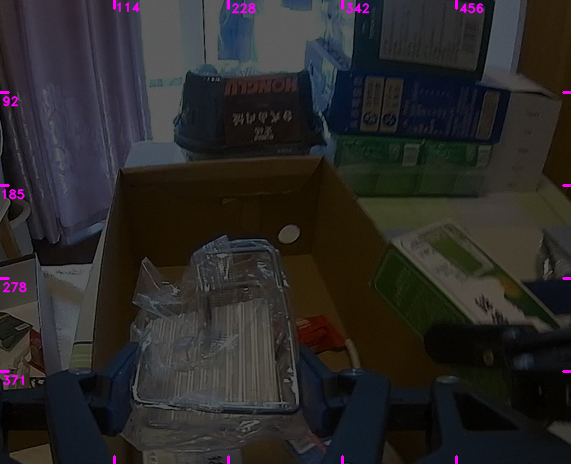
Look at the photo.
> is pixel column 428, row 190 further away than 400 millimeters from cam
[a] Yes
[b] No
[a] Yes
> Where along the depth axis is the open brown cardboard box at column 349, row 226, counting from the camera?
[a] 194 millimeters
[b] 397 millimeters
[b] 397 millimeters
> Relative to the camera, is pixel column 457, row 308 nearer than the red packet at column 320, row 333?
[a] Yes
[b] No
[a] Yes
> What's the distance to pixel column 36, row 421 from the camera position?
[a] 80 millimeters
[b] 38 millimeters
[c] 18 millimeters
[a] 80 millimeters
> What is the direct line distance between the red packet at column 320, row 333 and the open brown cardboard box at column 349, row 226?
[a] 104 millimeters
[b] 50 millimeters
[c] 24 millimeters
[a] 104 millimeters
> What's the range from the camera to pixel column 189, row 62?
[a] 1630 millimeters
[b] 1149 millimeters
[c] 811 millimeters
[a] 1630 millimeters
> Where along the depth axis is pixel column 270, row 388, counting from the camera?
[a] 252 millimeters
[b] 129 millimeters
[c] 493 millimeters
[b] 129 millimeters
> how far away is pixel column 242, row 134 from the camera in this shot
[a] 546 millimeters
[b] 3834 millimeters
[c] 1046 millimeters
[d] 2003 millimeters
[a] 546 millimeters
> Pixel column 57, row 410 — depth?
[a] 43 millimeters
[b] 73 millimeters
[b] 73 millimeters
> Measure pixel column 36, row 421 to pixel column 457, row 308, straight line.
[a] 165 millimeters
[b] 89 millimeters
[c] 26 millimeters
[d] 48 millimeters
[a] 165 millimeters
